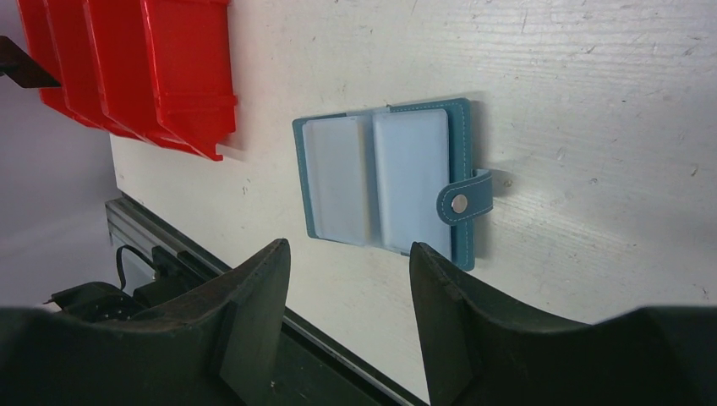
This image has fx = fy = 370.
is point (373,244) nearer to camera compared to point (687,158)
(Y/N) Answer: N
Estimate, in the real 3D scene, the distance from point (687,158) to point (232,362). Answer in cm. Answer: 20.2 cm
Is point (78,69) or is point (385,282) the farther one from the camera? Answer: point (78,69)
